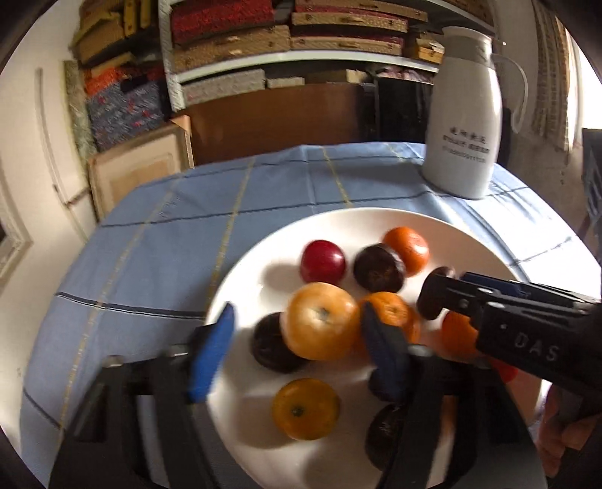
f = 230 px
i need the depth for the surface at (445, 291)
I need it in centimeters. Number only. 11.6
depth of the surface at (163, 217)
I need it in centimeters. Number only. 32.7
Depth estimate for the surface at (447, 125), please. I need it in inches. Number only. 10.6
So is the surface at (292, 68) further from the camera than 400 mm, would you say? yes
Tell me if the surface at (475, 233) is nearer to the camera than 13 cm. no
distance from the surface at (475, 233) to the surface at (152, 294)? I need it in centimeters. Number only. 39.7
